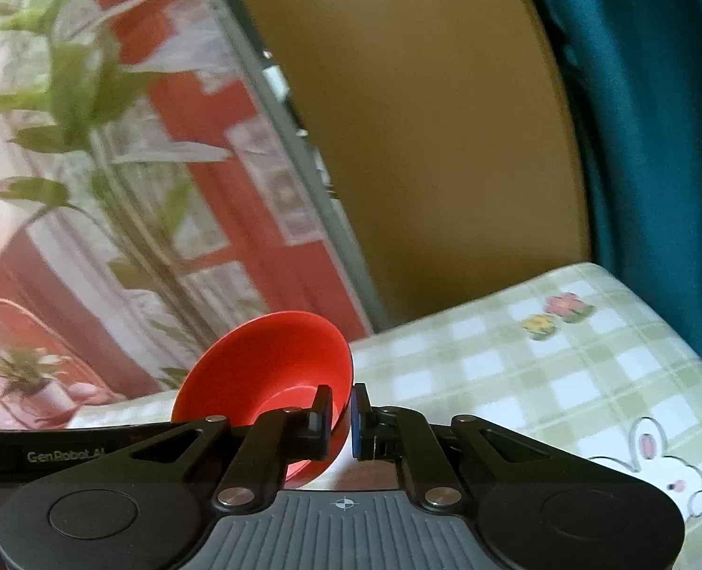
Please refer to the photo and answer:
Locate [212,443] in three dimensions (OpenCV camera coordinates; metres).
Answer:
(-0.032, 0.036, 0.071)

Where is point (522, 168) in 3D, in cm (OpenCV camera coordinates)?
(19.5, -13.5, 35.6)

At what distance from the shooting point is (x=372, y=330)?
1.463 feet

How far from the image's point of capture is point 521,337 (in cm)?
31.6

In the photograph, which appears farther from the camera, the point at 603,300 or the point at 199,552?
the point at 603,300

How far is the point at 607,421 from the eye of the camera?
195mm

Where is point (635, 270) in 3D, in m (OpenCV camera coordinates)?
(0.333, -0.024, 0.315)

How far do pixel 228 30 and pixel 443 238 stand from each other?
34.9 centimetres

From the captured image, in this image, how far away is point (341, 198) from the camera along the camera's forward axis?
40.9cm

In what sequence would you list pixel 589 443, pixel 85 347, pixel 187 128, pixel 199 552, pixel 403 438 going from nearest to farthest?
1. pixel 199 552
2. pixel 403 438
3. pixel 589 443
4. pixel 187 128
5. pixel 85 347

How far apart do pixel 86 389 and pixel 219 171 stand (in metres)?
0.548

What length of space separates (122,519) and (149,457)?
25mm

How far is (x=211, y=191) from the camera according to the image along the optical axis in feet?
1.205

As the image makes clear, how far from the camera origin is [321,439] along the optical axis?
9.2 cm

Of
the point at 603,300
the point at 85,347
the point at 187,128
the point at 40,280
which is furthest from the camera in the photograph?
the point at 85,347

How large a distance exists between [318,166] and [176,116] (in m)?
0.173

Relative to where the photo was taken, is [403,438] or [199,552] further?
[403,438]

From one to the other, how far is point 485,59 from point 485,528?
0.396 m

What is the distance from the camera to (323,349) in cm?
19.7

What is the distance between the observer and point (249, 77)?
0.309 m

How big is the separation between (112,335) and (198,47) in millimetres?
447

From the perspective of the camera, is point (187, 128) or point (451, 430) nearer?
point (451, 430)

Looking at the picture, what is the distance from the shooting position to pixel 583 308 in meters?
0.308
